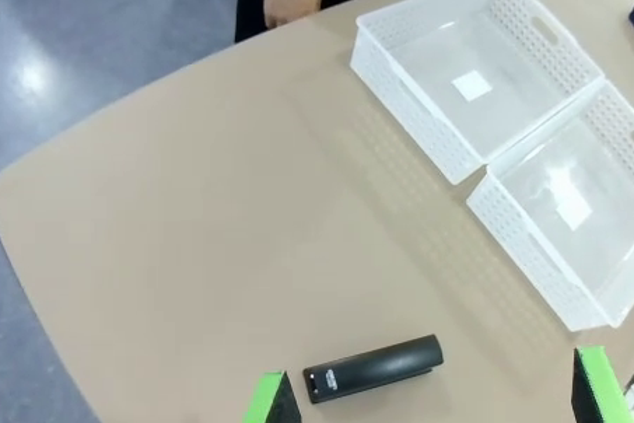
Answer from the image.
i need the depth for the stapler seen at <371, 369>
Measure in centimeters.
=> The camera is 41.5 cm from the stapler seen at <371, 369>.
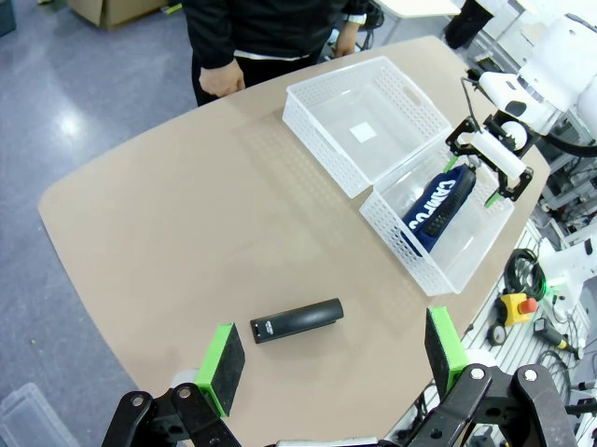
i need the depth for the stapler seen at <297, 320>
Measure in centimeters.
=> The camera is 41.6 cm from the stapler seen at <297, 320>.
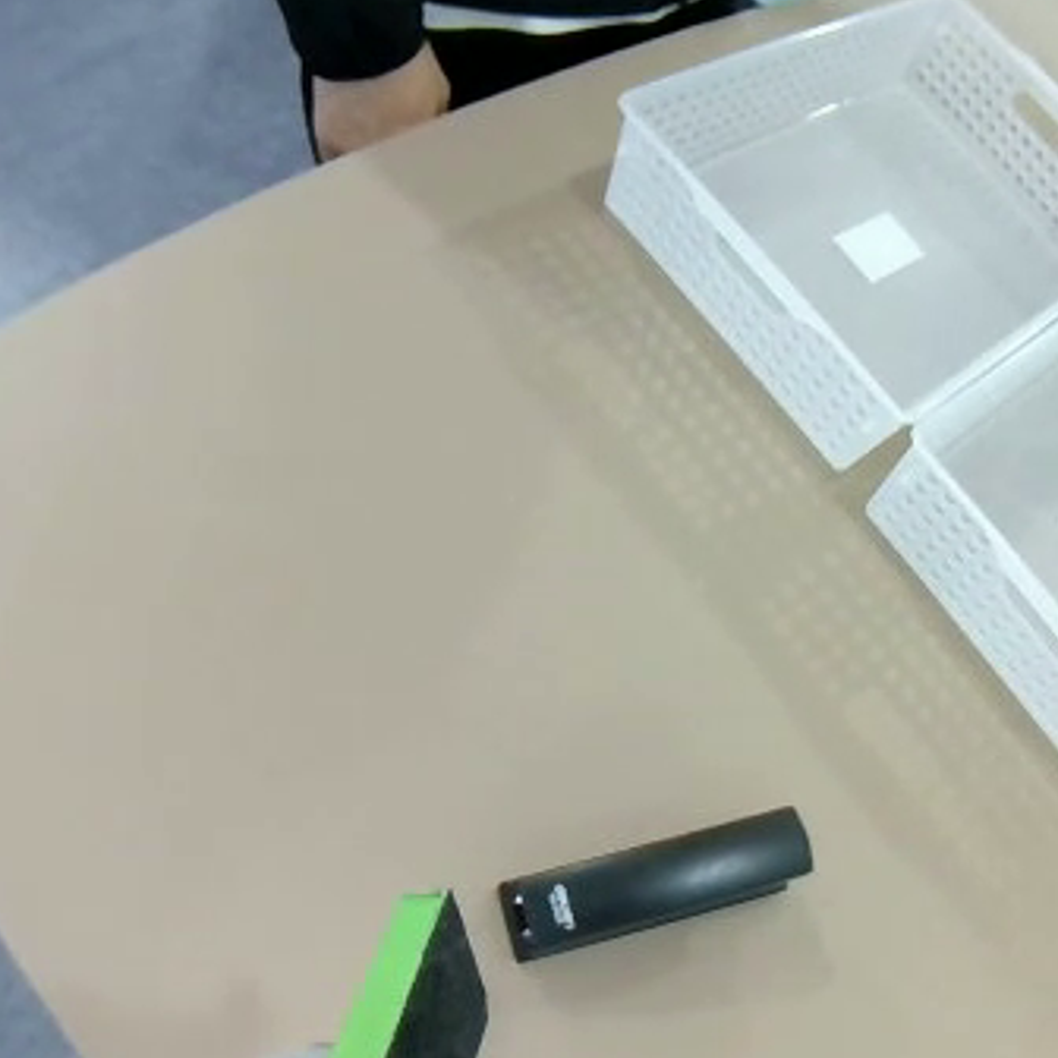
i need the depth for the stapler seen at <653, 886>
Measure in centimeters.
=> The camera is 41.6 cm from the stapler seen at <653, 886>.
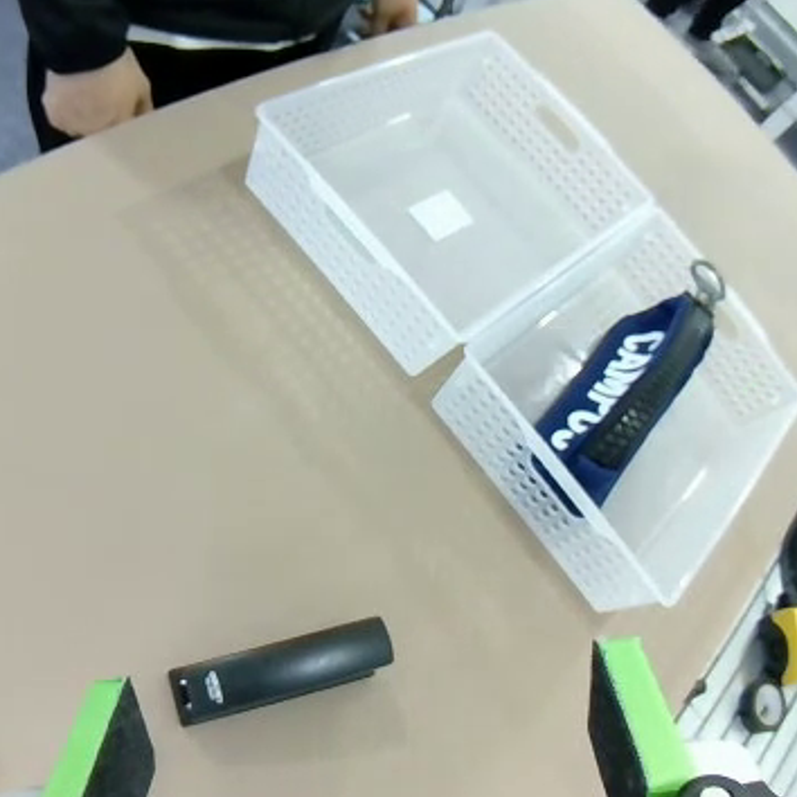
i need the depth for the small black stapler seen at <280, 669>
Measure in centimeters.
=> The camera is 41.6 cm from the small black stapler seen at <280, 669>.
